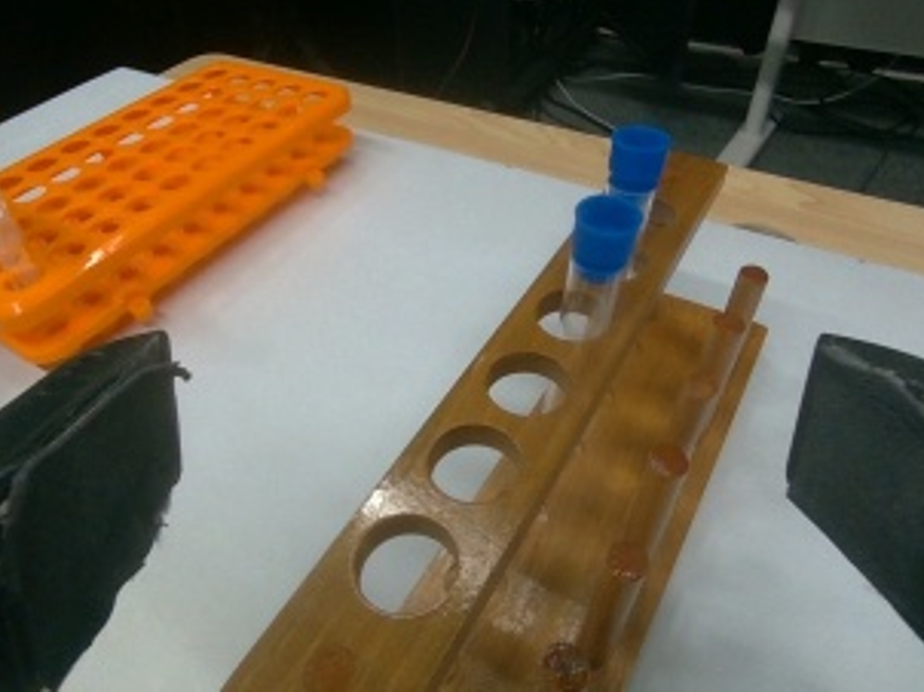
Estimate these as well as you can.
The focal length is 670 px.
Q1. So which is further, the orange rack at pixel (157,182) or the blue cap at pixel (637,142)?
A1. The orange rack

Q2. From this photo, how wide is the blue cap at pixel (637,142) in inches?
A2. 0.6 inches

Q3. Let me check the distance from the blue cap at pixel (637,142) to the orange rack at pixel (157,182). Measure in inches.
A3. 10.1 inches

